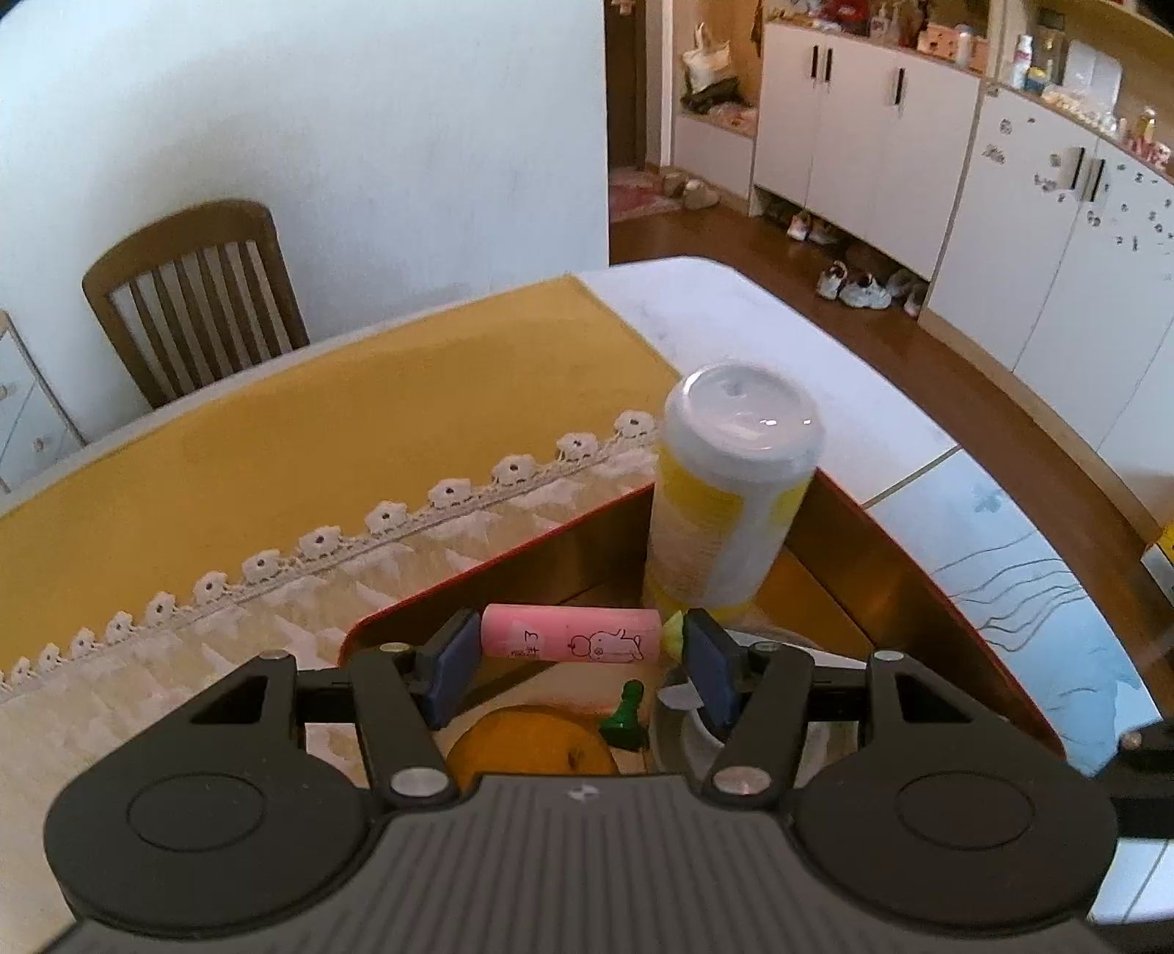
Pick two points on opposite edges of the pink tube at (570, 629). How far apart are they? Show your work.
Physical size ≈ 1.5 cm
Edges: (569, 661), (571, 607)
Size in the image = sqrt((571 - 569)^2 + (661 - 607)^2) = 54 px
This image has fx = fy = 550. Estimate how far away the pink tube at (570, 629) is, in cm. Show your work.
Distance = focal length * physical size / size in the image = 550 * 1.5 / 54 = 15.3 cm
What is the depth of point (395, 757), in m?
0.06
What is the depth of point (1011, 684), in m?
0.13
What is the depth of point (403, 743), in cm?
6.7
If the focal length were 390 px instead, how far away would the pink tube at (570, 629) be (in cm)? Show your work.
Distance = focal length * physical size / size in the image = 390 * 1.5 / 54 = 10.8 cm
